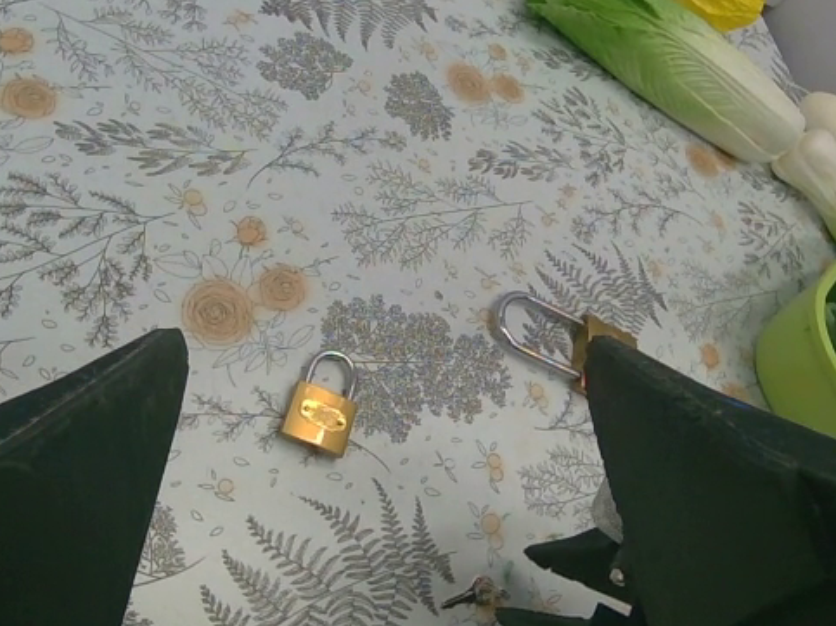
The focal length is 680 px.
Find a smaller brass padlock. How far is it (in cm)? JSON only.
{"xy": [321, 414], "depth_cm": 36.4}
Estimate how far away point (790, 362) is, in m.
0.510
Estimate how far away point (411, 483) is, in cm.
38.2
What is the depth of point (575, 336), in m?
0.482
